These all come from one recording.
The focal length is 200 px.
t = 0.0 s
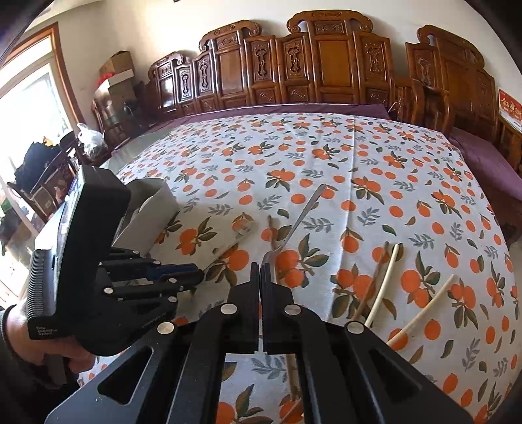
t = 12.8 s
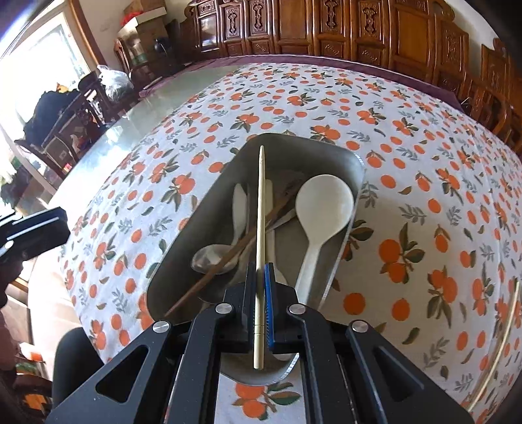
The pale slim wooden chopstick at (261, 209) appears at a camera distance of 154 millimeters.
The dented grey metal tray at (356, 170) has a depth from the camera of 170 millimeters.
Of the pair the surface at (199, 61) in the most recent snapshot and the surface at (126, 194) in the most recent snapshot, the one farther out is the surface at (199, 61) in the most recent snapshot.
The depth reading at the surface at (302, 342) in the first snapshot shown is 61 millimeters.
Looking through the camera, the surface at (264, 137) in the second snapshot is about 203 millimeters away.
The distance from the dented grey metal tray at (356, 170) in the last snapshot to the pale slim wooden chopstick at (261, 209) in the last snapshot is 98 millimeters.
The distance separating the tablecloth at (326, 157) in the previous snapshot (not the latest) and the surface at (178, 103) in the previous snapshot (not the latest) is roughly 1660 millimeters.
